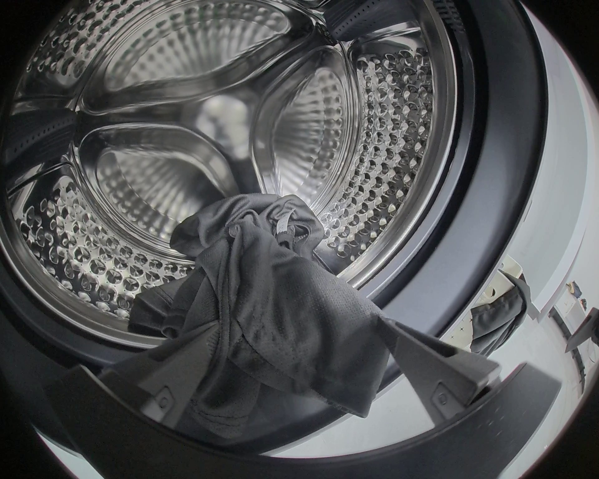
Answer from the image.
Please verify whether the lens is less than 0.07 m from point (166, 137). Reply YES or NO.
NO
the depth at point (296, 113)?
0.227 m
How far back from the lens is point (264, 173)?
0.247 m
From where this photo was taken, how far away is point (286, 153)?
0.256 m
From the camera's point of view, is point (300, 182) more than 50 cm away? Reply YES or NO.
NO
